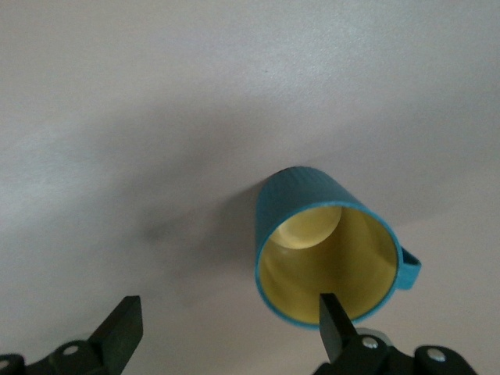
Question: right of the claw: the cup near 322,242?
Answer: yes

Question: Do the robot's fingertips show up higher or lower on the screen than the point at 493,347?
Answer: higher

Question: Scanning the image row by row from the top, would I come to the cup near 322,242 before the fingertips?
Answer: yes

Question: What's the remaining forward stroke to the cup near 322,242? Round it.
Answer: 10 centimetres

